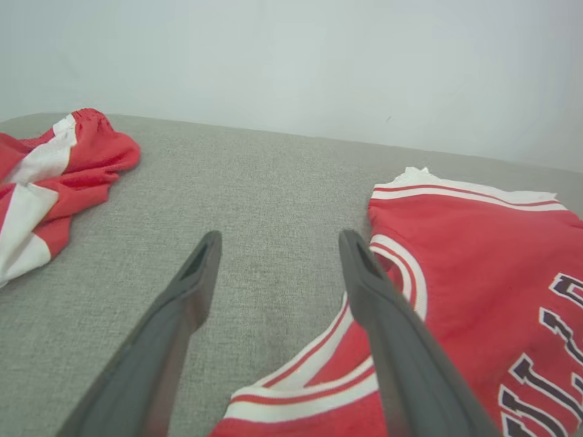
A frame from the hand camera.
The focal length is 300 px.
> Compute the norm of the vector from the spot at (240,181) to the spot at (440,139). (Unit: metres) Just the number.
0.511
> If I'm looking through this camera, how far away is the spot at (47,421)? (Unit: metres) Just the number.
0.124
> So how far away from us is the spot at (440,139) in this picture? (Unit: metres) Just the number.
0.624
